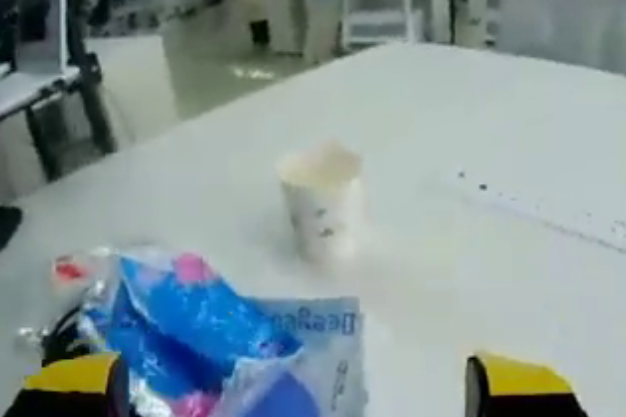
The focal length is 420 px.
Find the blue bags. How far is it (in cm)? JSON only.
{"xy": [225, 394], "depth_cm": 19.7}
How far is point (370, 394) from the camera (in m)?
0.231
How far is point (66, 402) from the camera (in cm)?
6.8
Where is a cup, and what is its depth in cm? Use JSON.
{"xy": [322, 197], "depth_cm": 31.0}
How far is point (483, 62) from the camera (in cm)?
81.3
